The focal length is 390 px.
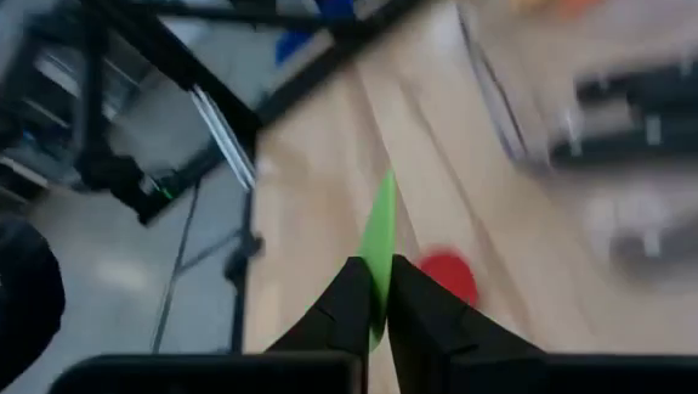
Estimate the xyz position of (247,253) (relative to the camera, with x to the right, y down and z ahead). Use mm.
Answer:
(-110, 61, 415)

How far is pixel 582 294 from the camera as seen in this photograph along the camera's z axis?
209 millimetres

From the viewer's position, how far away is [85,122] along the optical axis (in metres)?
0.581

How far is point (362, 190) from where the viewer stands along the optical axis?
0.369 m

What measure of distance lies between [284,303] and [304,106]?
30.6 centimetres

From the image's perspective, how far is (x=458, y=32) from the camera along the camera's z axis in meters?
0.424

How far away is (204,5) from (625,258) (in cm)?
50.2

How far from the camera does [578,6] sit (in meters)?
0.334

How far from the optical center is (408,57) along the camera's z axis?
455 millimetres

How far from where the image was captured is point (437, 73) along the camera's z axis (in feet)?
1.324

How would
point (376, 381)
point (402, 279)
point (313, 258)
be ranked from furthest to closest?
point (313, 258) → point (376, 381) → point (402, 279)

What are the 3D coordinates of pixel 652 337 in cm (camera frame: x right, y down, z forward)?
(13.9, 6.5, 18.2)

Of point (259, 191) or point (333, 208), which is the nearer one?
point (333, 208)

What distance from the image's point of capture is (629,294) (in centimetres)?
19.7

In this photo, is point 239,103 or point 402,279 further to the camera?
point 239,103

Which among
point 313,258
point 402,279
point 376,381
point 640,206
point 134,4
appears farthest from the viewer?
point 134,4

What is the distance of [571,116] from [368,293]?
0.261 m

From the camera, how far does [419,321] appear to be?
6.9 cm

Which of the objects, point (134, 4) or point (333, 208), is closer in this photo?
point (333, 208)

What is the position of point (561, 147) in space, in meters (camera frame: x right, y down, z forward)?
(0.131, -0.030, 0.246)

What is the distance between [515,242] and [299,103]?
403 millimetres

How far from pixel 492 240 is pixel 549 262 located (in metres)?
0.039

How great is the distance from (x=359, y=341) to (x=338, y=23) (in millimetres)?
518
